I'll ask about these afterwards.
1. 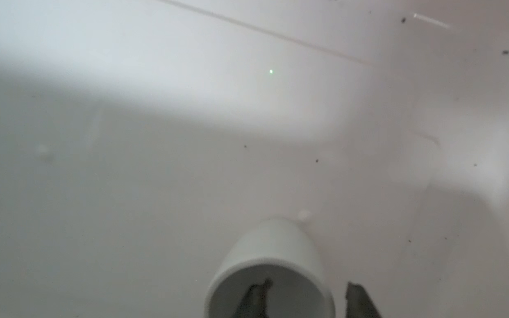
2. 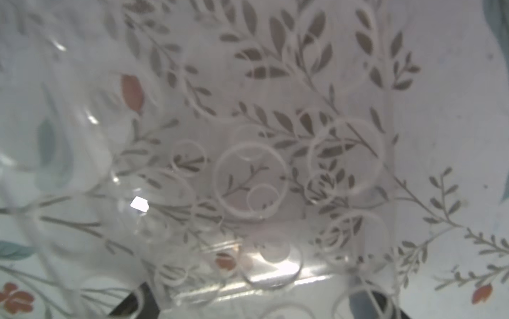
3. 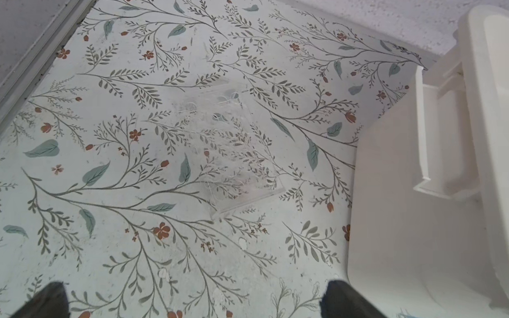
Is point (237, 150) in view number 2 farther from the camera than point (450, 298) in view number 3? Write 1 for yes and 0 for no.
0
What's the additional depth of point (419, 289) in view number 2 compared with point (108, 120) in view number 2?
around 2.3 centimetres
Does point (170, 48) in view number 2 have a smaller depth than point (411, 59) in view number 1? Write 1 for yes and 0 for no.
1
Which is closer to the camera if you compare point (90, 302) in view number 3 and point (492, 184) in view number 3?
point (492, 184) in view number 3
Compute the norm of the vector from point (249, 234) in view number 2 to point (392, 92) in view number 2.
around 6.6 centimetres
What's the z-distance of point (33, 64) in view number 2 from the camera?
around 7.0 centimetres
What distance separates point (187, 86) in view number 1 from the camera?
around 11.7 centimetres
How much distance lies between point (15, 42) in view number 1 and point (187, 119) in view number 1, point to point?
around 6.7 centimetres
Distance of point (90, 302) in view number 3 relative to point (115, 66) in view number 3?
around 25.0 centimetres
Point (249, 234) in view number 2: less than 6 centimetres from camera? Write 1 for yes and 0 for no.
0
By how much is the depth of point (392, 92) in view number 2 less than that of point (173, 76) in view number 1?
4.3 centimetres
